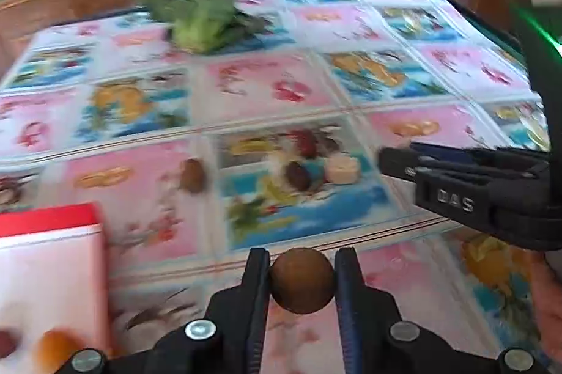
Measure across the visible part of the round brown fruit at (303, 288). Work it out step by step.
Actual size ≈ 2.0 cm
Edge pixels: (303, 247), (303, 314)
Apparent size = 314 − 247 = 67 px
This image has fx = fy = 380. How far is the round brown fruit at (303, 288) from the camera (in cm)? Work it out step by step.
Distance = focal length × actual size / apparent size = 380 × 2.0 / 67 = 11.3 cm
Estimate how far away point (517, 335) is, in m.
0.19
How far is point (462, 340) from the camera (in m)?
0.19
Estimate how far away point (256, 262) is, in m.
0.11
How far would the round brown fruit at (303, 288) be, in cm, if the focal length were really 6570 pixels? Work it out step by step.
Distance = focal length × actual size / apparent size = 6570 × 2.0 / 67 = 196.1 cm
